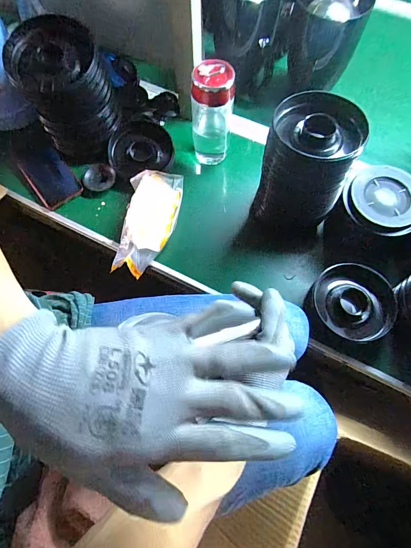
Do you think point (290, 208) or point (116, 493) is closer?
point (116, 493)

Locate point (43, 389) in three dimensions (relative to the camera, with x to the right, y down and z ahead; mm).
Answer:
(-91, 65, 185)

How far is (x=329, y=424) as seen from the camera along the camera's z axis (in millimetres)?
361

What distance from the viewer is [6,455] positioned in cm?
31.6

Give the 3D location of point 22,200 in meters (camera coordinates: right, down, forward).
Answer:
(-0.343, -0.139, 0.622)

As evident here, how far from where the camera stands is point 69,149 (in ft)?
2.14

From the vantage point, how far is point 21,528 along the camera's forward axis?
32.7cm

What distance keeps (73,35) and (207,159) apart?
0.941ft

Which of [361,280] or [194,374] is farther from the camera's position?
[361,280]

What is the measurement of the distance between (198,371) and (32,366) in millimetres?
96

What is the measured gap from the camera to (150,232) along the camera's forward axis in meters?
0.55

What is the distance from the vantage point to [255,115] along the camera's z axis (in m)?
0.75

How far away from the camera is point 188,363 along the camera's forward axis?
205 millimetres

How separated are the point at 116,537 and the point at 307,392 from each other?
0.23 metres

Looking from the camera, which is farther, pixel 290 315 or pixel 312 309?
pixel 312 309

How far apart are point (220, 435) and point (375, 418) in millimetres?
575

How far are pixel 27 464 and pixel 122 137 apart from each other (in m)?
0.55

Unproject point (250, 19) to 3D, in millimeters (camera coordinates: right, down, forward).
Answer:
(87, -499, 647)

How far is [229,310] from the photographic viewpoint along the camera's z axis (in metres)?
0.23

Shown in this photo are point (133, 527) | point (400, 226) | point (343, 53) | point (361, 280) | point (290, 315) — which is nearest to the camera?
point (133, 527)

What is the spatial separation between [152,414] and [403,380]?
1.521 ft

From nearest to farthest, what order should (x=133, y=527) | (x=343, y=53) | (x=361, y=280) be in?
1. (x=133, y=527)
2. (x=361, y=280)
3. (x=343, y=53)

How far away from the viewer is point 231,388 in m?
0.20
